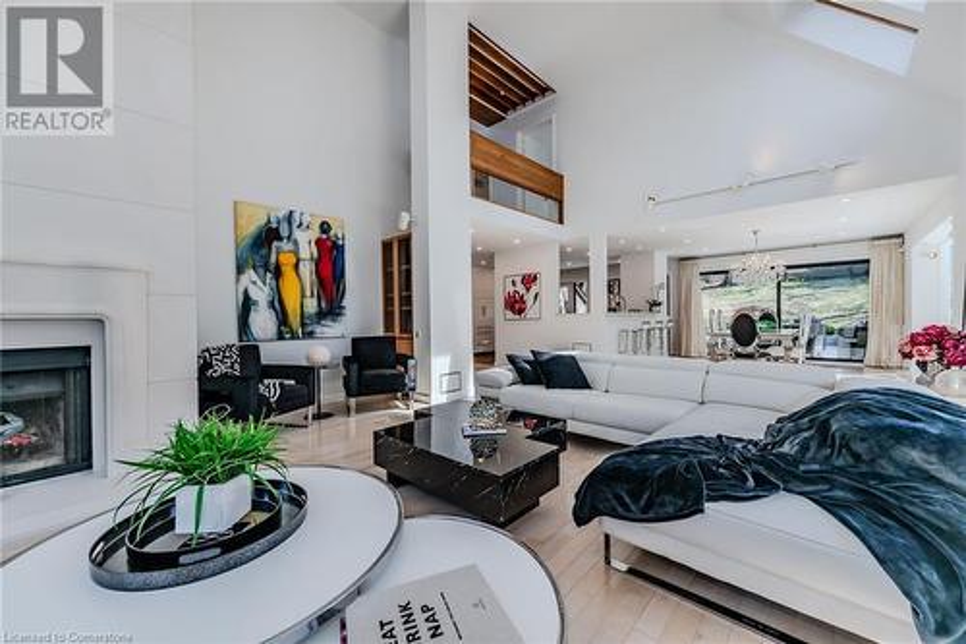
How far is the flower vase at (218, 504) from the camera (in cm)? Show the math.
Opposite edges: (174, 515), (252, 498)
True size ≈ 21.2 cm
Size in pixels = √((252 − 174)² + (515 − 498)²) = 80 px
Focal length ≈ 390 px
Distance = focal length × true size ÷ size in pixels = 390 × 21.2 ÷ 80 = 103.3 cm
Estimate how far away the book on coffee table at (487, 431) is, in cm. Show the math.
Opposite edges: (462, 431), (507, 432)
True size ≈ 27.5 cm
Size in pixels = √((507 − 462)² + (432 − 431)²) = 45 px
Distance = focal length × true size ÷ size in pixels = 390 × 27.5 ÷ 45 = 238.3 cm
